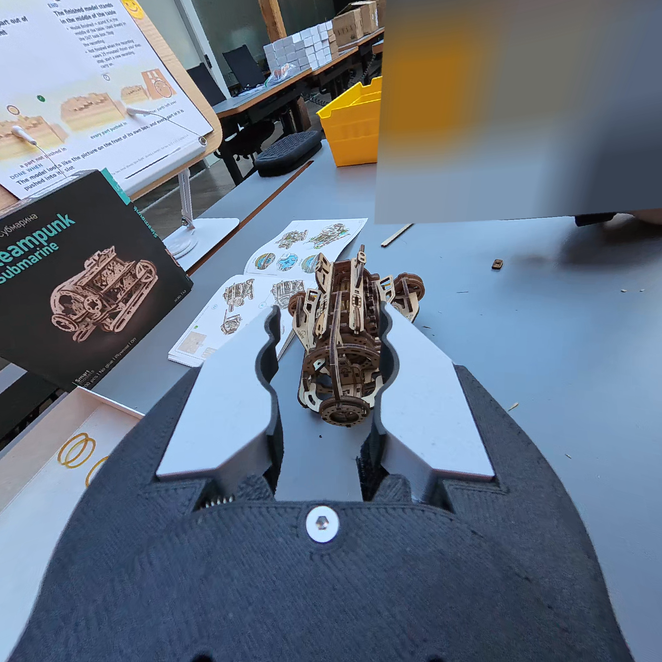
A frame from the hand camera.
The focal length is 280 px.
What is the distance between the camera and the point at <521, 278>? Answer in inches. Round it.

Its depth is about 11 inches.

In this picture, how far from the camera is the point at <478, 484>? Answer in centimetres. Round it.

Depth: 6 centimetres.

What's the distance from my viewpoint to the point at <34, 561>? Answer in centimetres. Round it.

Around 21 centimetres.

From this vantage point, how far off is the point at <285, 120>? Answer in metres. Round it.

2.87 metres.

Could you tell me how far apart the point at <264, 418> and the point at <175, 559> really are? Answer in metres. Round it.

0.03 metres

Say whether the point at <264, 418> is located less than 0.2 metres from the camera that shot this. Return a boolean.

True

